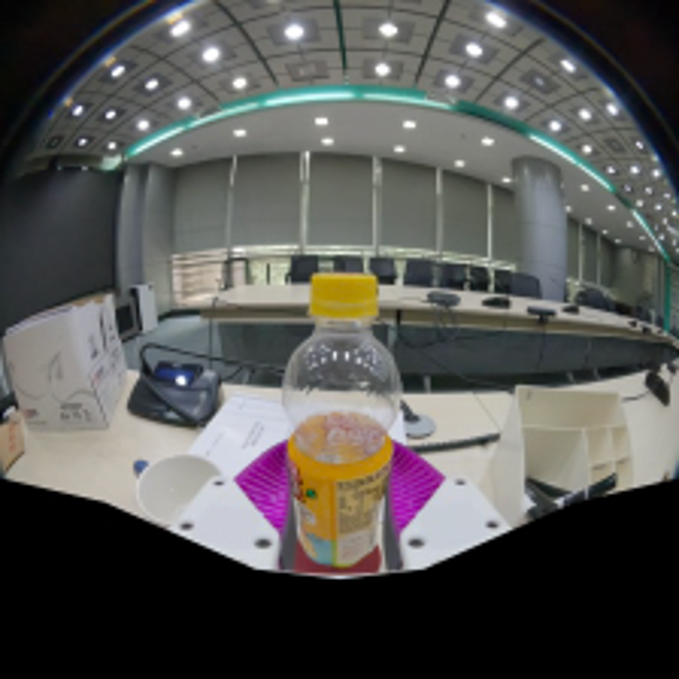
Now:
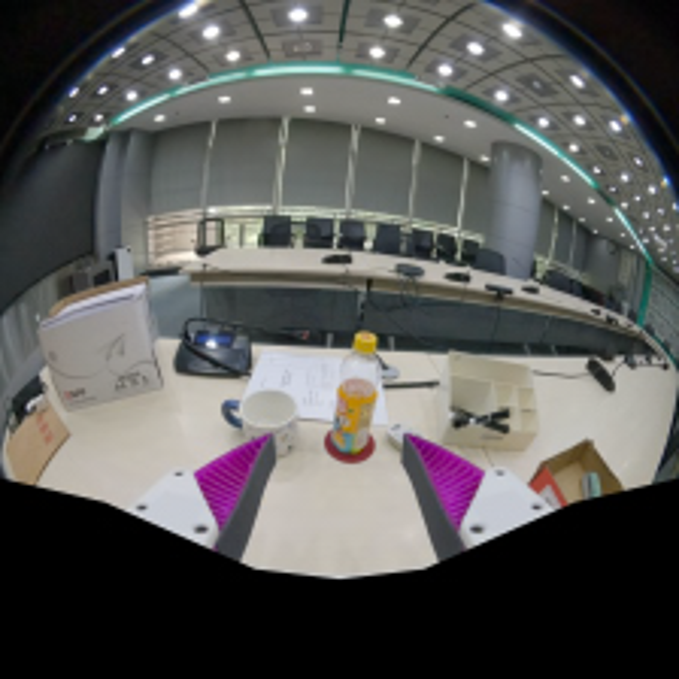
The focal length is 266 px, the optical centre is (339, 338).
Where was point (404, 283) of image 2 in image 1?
[438, 313]
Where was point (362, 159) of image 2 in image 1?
[386, 192]
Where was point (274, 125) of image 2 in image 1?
[294, 161]
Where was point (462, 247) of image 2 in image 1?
[494, 277]
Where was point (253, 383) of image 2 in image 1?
[203, 438]
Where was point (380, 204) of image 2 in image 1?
[408, 239]
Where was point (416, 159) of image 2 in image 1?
[440, 188]
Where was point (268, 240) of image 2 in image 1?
[294, 279]
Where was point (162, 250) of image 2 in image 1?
[190, 289]
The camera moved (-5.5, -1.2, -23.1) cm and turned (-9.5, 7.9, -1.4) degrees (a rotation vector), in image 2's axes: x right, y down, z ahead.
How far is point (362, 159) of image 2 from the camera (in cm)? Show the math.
In image 1: (386, 192)
Lens distortion: too large to triangulate
Depth by eye ≈ 424.6 cm
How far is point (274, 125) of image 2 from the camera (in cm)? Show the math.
In image 1: (294, 161)
Lens distortion: too large to triangulate
Depth by eye ≈ 353.2 cm
